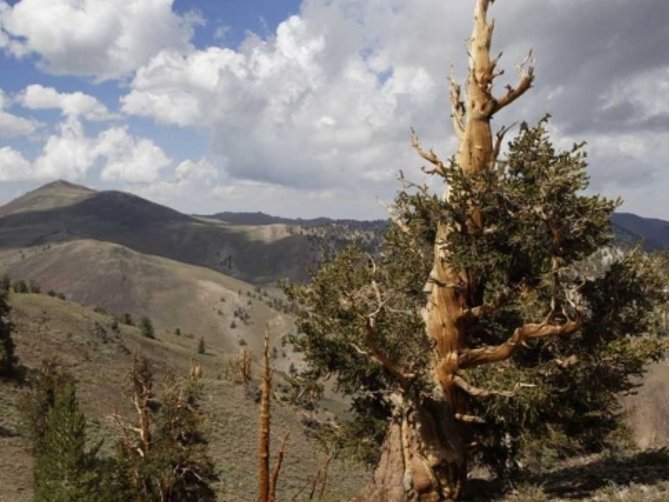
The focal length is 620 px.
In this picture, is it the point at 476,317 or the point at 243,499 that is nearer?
the point at 476,317

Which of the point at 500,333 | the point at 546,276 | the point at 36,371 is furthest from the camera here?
the point at 36,371

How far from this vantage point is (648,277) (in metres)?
14.3

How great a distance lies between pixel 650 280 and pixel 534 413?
13.9 feet

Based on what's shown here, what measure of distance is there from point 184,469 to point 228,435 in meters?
40.1

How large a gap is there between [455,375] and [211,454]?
2127 inches

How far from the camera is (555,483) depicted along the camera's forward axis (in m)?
14.5

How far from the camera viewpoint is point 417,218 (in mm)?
15424

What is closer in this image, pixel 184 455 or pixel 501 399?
pixel 501 399

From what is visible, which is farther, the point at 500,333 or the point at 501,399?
the point at 500,333

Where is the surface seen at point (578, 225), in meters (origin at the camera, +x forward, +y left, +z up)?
(13.33, -5.15, 0.55)

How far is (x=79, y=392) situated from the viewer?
72.2 m

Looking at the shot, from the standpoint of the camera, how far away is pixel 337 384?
54.2ft

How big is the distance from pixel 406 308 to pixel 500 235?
3.09 metres

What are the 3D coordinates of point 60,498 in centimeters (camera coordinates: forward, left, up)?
(2556, 1124, -1013)

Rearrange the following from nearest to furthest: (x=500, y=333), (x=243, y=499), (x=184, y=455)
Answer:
(x=500, y=333) < (x=184, y=455) < (x=243, y=499)

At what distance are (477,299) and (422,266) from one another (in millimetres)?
1888

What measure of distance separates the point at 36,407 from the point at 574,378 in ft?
153

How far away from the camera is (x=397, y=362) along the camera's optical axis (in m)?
14.2

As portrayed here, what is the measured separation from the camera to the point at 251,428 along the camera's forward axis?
7747 cm

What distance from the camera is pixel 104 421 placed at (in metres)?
65.9

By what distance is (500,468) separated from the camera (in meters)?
16.9

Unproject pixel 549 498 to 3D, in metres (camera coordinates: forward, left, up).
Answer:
(12.60, -4.21, -4.84)
